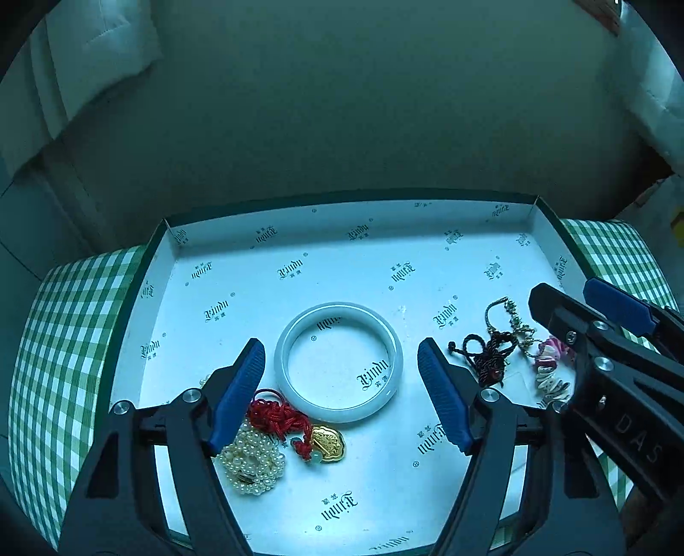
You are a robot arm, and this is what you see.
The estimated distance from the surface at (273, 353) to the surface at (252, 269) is 6.7 centimetres.
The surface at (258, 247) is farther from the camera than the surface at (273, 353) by 5.0 centimetres.
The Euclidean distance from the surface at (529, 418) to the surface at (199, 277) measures 21.2 centimetres.
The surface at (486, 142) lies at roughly 37.1 centimetres from the camera.
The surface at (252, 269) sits 18.1 centimetres from the camera.
